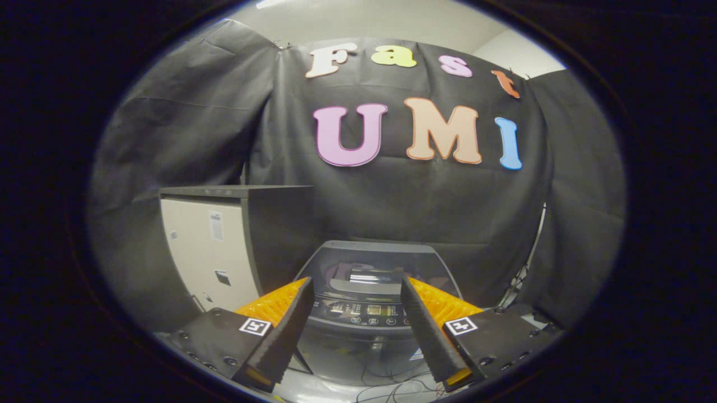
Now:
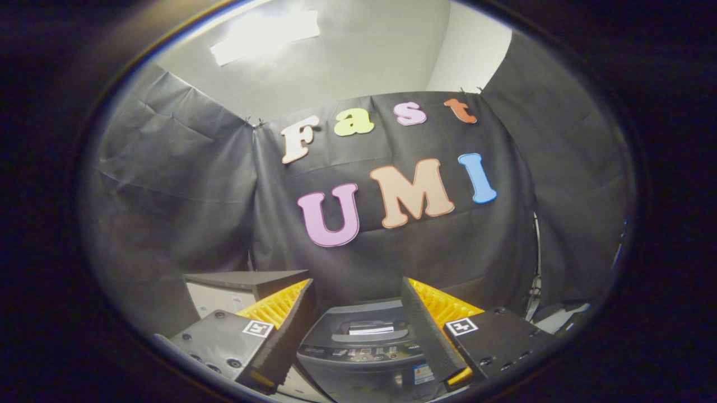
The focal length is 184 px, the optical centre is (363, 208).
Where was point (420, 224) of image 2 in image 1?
[444, 166]
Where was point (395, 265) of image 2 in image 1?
[406, 203]
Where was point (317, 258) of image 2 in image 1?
[322, 178]
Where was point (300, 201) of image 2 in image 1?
[317, 113]
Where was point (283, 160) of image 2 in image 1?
[307, 74]
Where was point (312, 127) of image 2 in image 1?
[348, 52]
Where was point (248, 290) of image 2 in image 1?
[235, 200]
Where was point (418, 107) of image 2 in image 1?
[464, 64]
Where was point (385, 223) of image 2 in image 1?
[410, 151]
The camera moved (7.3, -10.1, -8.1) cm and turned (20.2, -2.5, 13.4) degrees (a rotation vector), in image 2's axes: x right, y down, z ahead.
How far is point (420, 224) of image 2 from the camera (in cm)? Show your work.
Match in image 1: (444, 166)
Lens distortion: too large to triangulate
Depth by eye ≈ 74.2 cm
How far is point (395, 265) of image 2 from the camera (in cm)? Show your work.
Match in image 1: (406, 203)
Lens distortion: too large to triangulate
Depth by eye ≈ 71.4 cm
